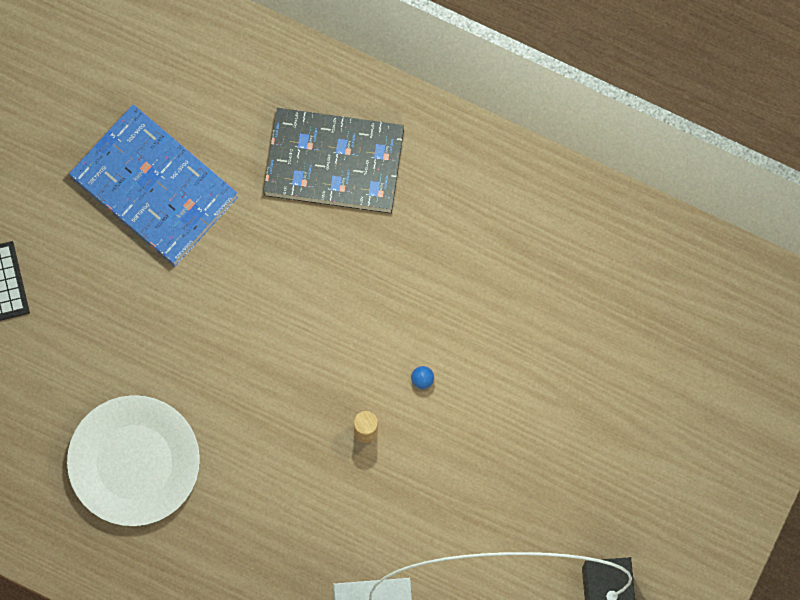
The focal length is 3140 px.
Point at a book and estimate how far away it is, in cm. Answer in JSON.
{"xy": [153, 185], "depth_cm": 539.3}
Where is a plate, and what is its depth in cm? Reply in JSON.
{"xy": [133, 460], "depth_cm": 531.6}
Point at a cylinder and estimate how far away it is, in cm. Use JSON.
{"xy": [365, 426], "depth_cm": 525.0}
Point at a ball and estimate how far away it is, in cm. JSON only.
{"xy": [422, 377], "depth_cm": 531.3}
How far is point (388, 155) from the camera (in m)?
5.41
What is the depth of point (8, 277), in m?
5.37
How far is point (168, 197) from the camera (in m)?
5.39
